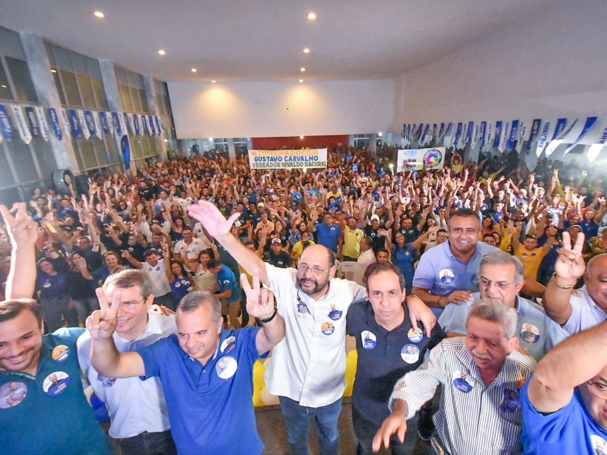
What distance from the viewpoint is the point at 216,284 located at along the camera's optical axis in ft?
13.4

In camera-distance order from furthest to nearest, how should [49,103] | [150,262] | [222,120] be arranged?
1. [222,120]
2. [49,103]
3. [150,262]

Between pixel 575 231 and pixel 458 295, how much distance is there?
3.61m

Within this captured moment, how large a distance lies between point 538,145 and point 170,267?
9441 mm

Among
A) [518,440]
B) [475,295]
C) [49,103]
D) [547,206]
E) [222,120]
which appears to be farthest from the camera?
[222,120]

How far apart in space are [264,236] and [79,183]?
8.78m

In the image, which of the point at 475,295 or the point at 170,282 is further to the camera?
the point at 170,282

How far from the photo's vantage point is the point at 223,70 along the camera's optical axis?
1471cm

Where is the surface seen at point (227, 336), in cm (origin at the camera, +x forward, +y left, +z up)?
(184, 46, -66)

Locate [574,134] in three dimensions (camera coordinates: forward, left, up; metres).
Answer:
(6.56, -6.26, 2.14)

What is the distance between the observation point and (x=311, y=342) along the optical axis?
2.13 m

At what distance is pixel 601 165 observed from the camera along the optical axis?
6.09m

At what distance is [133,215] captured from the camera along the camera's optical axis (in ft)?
23.4

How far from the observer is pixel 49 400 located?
1.74 m

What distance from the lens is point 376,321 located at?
77.1 inches

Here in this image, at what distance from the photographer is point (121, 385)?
1.93 metres

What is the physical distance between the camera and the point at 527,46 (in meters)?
7.83

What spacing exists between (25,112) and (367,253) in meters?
10.2

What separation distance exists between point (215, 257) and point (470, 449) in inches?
145

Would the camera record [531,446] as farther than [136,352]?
No

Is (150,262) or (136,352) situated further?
(150,262)

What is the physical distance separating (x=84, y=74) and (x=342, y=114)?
1308 cm

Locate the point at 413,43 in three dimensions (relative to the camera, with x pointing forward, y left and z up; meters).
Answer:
(10.58, -3.98, 6.61)
